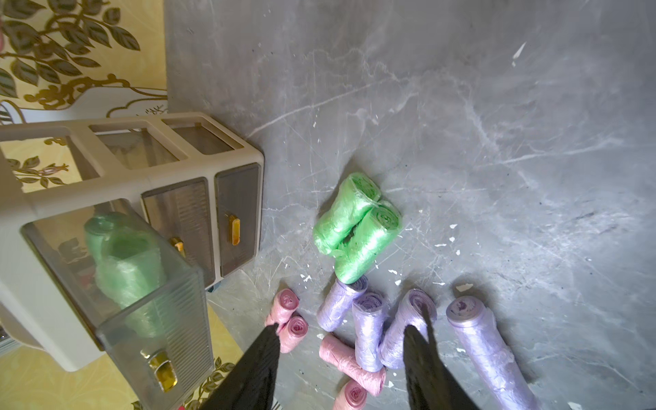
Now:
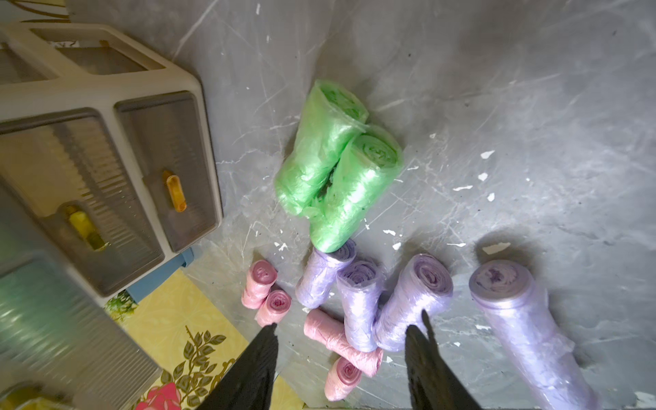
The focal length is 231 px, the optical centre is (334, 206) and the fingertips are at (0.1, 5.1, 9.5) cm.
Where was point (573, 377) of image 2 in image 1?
[517, 383]
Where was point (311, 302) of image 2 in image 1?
[329, 325]
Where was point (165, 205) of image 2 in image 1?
[224, 239]
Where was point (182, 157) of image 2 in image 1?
[243, 206]
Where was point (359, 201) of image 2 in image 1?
[373, 249]
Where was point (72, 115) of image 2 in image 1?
[192, 181]
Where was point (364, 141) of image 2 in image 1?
[377, 210]
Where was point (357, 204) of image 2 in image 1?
[371, 250]
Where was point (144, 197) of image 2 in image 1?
[215, 233]
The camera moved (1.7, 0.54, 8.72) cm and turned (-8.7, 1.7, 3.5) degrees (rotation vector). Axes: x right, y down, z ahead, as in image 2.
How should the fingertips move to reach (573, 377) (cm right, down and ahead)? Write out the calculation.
In image 1: (517, 383)
Lens distortion: small
Corrected for the turn = (517, 383) rotated by (8.7, -1.7, -3.5) degrees = (499, 320)
Disparity in x = 499 - 573 = -74 px
Pixels from centre = 499 - 334 = 165 px
Depth = (focal length * move right - pixels from centre * move ahead) / disparity = (231 * 1.7 - 165 * 8.72) / (-74) = (392.7 - 1438.8) / (-74) = -1046.1 / (-74) = 14.1 cm
Right of the camera ≈ 14.6 cm
Down from the camera ≈ 9.8 cm
From the fingertips = (right, down, depth) - fingertips = (14.6, 9.8, 14.1) - (0.1, 5.1, 9.5) = (14.5, 4.7, 4.6) cm
Is that point where the fingertips would close? no
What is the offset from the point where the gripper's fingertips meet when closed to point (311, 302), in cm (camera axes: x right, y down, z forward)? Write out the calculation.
In image 1: (329, 325)
Lens distortion: small, but non-square pixels can throw off triangulation
Depth ≈ 26.4 cm
Right of the camera ≈ -2.6 cm
Down from the camera ≈ 10.3 cm
From the fingertips = (right, down, depth) - fingertips = (-2.6, 10.3, 26.4) - (0.1, 5.1, 9.5) = (-2.7, 5.2, 16.9) cm
Is that point where the fingertips would close? no
